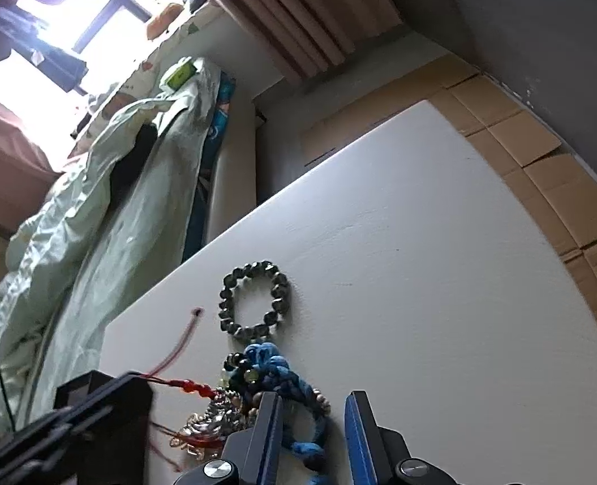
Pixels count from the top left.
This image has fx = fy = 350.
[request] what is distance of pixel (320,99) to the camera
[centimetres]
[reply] 141.5
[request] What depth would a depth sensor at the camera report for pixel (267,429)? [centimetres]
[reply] 8.5
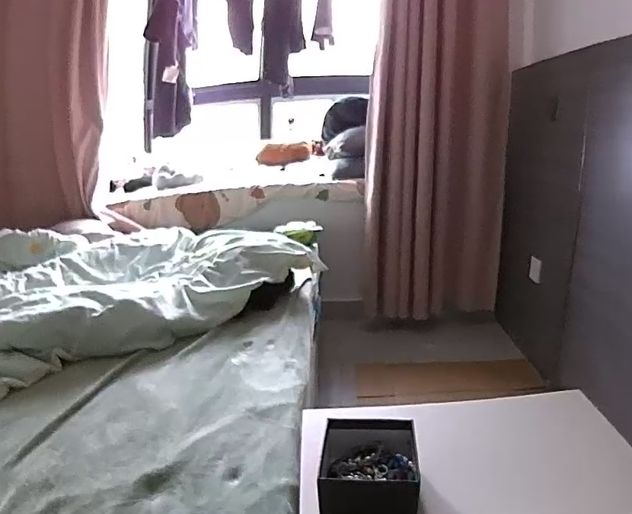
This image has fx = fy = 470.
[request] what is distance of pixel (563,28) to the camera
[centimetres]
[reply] 142.1
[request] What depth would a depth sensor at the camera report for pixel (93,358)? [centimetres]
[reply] 89.1
